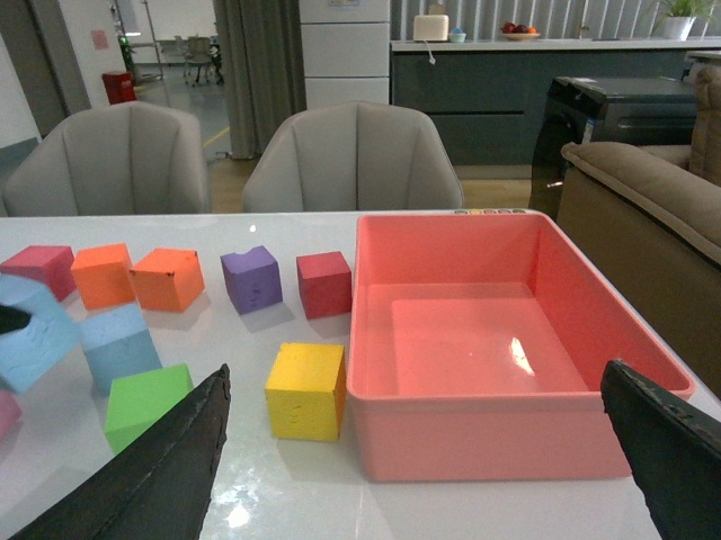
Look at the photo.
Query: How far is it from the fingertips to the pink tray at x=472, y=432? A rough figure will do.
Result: 10 inches
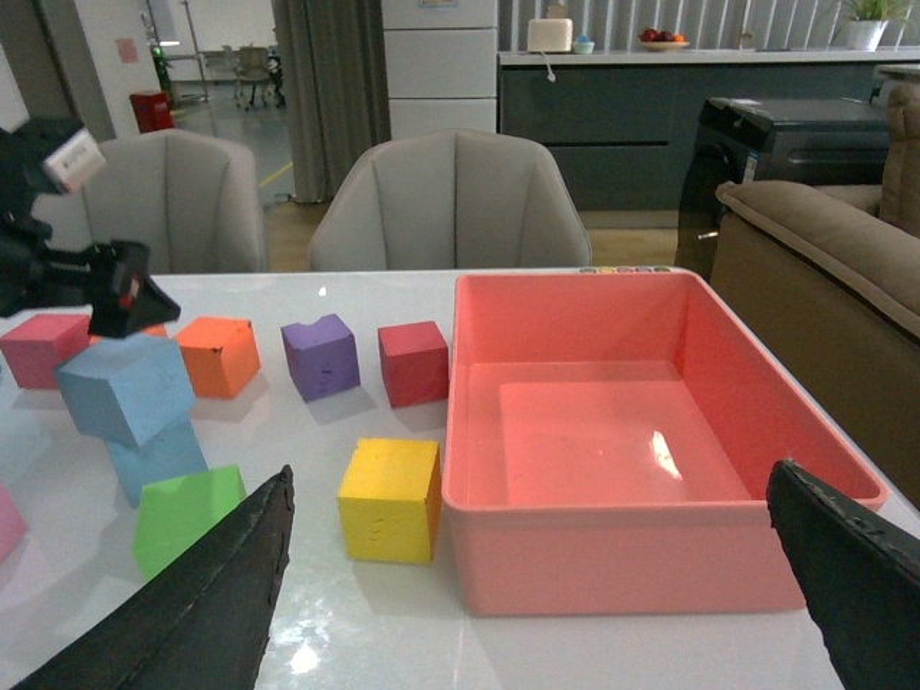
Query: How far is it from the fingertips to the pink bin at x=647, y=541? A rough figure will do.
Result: 10 inches
